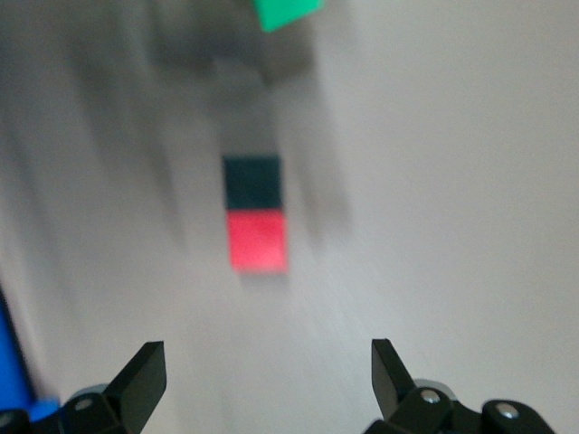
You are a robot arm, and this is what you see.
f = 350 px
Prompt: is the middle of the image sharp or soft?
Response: It's soft, with blurry edges in the middle of the frame.

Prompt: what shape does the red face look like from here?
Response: It looks roughly square.

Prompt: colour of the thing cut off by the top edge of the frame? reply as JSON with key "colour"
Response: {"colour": "green"}

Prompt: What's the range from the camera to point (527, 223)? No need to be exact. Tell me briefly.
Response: About 0.25 m.

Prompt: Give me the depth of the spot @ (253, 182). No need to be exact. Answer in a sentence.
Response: The spot @ (253, 182) sits about 0.24 m away.

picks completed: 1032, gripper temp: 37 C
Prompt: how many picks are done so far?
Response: 1032 picks are completed so far.

